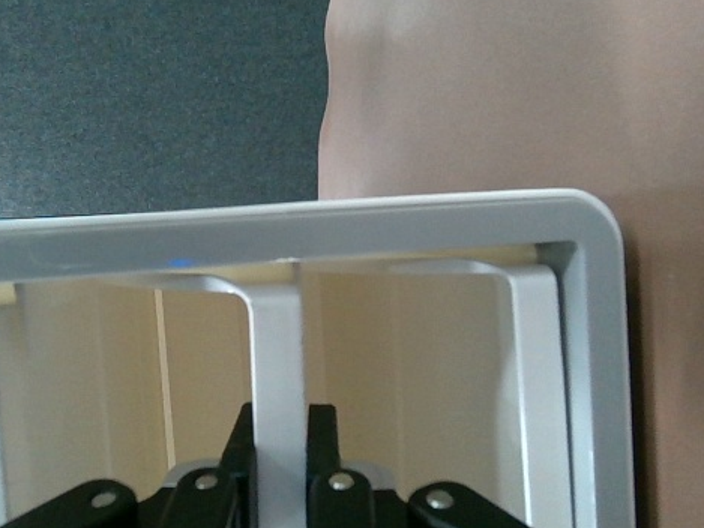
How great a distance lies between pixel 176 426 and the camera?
0.29 m

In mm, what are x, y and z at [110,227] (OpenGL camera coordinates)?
(-50, 8, -118)

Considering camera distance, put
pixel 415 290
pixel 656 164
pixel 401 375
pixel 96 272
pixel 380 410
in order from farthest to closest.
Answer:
1. pixel 380 410
2. pixel 401 375
3. pixel 415 290
4. pixel 656 164
5. pixel 96 272

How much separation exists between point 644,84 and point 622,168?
22mm

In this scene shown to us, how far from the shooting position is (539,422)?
15.1 cm

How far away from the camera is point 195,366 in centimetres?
28.4

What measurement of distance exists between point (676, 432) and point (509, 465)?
43 millimetres

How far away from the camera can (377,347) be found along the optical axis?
28.4 centimetres

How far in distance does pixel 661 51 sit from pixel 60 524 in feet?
0.53

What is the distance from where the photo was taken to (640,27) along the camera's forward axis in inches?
5.62

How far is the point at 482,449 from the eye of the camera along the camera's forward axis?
0.20 meters

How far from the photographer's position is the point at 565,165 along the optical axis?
6.97 inches

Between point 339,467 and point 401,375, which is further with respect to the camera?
point 401,375

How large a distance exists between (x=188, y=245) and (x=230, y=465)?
0.05 meters

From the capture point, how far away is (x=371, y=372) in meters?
0.30

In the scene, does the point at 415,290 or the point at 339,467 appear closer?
the point at 339,467

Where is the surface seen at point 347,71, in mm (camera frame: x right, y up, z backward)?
(-4, 146, -435)

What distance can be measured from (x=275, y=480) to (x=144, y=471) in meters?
0.15

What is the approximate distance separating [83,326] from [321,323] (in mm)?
155

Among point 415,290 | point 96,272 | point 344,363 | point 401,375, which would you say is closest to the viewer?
point 96,272

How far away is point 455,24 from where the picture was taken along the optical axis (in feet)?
0.81

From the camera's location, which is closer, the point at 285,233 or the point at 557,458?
the point at 285,233

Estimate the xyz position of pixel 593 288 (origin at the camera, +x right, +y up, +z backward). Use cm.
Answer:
(5.9, -0.6, -14.5)
